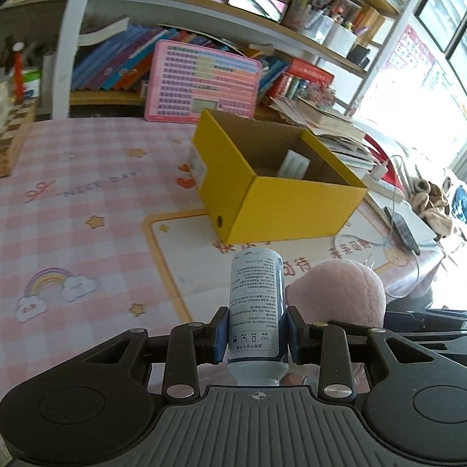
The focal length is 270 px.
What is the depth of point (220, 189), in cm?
37.4
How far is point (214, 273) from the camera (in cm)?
33.8
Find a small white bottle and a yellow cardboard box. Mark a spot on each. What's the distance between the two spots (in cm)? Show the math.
Small white bottle: pixel (258, 329), depth ≈ 12.5 cm
Yellow cardboard box: pixel (248, 206), depth ≈ 33.6 cm
Gap in the image plane ≈ 9.3 cm
Depth gap = 33.6 − 12.5 = 21.1 cm
Straight-line distance = √(gap in the image plane² + depth gap²) = √(9.3² + 21.1²) = 23.1 cm
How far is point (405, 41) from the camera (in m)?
1.020
